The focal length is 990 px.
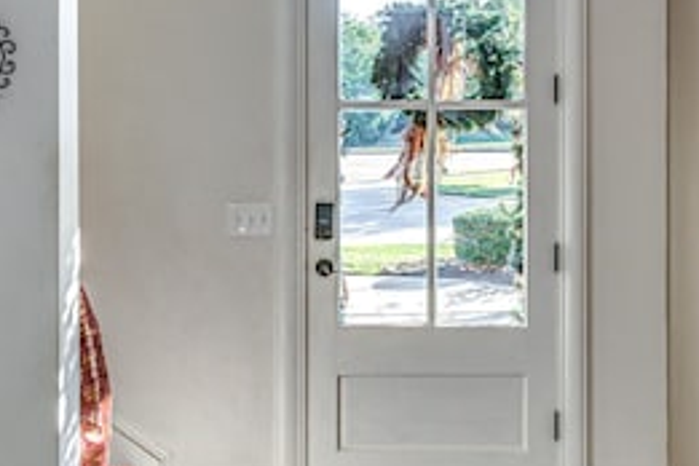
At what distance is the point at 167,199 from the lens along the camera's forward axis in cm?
326

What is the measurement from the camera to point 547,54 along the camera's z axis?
10.3 feet

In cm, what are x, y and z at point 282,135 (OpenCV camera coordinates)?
(-21, -32, 319)

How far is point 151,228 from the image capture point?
328 centimetres

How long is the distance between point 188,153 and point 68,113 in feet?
3.62

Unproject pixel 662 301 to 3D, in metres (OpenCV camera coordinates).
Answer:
(1.02, 0.22, 3.19)

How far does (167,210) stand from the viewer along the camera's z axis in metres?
3.26

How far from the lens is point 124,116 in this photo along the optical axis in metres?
3.24

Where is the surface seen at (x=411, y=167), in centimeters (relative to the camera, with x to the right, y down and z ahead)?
(20, -22, 319)

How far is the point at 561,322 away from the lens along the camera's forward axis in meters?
3.23

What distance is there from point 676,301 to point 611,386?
0.37 metres

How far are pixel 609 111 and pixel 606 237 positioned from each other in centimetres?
41

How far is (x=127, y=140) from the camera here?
3.25 metres

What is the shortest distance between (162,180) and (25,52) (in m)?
1.21

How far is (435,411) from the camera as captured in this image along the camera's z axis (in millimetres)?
3296

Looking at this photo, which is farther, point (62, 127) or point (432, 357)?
point (432, 357)

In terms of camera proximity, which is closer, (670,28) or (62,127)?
(62,127)

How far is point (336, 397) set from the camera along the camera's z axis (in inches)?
130

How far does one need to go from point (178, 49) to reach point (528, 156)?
118cm

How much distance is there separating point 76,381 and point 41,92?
2.14 feet
